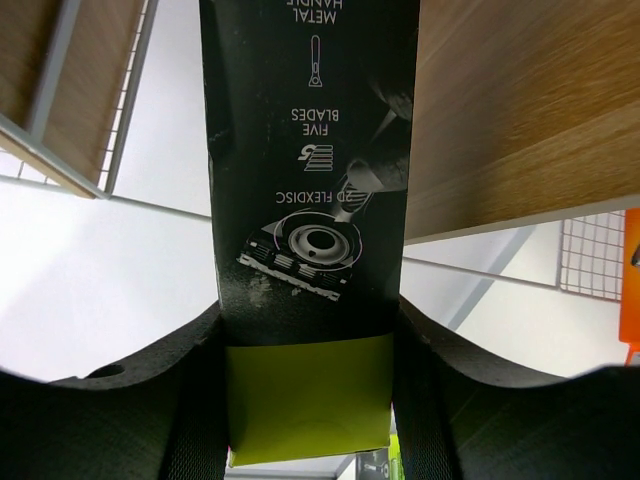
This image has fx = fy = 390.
range the point at (395, 35) to the point at (479, 73) (centimetres) ... 7.3
the point at (395, 35) depth (centimetres) ... 9.4
nearest pick (the point at (449, 263), the point at (606, 138)) ... point at (606, 138)
camera range to the point at (479, 73) (centimetres) ... 15.1
nearest pick (the point at (125, 327), the point at (608, 200)) ... point at (608, 200)
the point at (55, 296) camera distance (centimetres) ... 51.0
Euclidean distance the point at (449, 263) to the point at (606, 138) (centimetres) ... 43.7
